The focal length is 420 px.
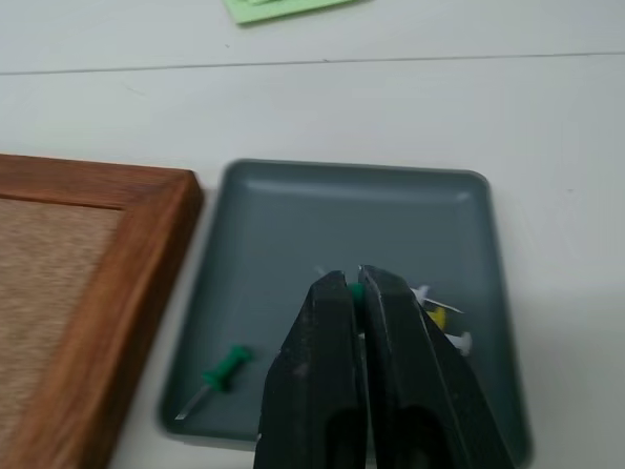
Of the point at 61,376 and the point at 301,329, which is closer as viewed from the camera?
the point at 301,329

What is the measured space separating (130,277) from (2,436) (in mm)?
52

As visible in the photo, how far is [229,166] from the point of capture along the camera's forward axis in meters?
0.168

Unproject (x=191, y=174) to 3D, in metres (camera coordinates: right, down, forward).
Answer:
(-0.046, -0.023, 0.159)

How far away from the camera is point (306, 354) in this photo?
66 millimetres

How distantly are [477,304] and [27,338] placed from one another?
0.473 feet

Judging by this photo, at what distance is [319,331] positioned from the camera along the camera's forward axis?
70mm

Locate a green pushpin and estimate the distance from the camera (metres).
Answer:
(226,369), 0.125 metres

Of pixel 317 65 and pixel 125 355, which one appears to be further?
pixel 317 65

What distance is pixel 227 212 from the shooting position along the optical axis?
0.526 feet

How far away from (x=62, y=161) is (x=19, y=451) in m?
0.106

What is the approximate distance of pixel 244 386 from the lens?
125 mm

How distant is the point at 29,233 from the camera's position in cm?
14.3

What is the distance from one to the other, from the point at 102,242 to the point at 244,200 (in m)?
0.054

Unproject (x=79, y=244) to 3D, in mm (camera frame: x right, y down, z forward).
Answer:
(-80, 3, 141)

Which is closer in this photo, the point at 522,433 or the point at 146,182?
the point at 522,433

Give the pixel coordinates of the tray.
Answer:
(298, 220)

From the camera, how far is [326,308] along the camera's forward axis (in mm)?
76

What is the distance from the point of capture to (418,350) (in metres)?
0.065
